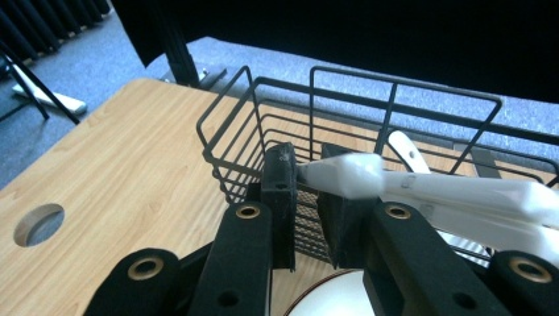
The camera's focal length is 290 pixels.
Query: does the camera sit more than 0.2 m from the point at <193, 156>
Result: yes
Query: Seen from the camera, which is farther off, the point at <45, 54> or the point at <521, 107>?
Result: the point at <45, 54>
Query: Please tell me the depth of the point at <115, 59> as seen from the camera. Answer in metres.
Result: about 1.67 m
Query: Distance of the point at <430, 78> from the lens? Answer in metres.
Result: about 1.05 m
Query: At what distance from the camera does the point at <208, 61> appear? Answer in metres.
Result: about 1.58 m
